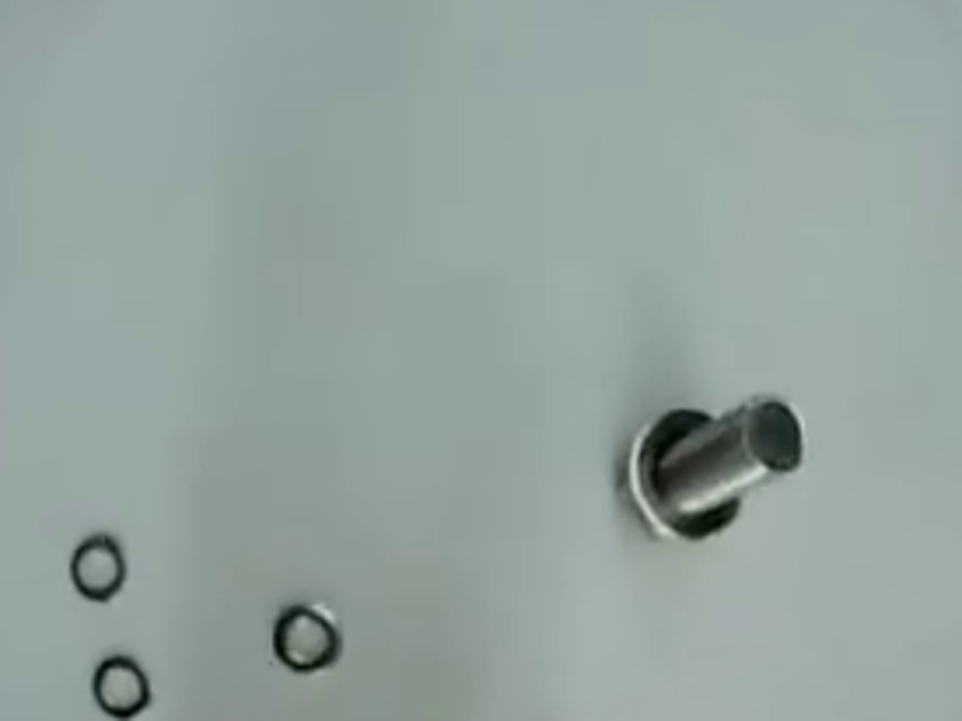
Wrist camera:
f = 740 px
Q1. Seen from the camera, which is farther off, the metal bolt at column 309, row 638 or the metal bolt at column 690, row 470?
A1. metal bolt at column 309, row 638

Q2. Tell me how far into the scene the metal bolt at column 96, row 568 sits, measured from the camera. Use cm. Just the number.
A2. 20.1

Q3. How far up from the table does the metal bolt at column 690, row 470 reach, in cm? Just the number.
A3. 6.7

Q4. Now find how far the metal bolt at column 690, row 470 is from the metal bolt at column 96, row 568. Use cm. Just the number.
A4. 16.5

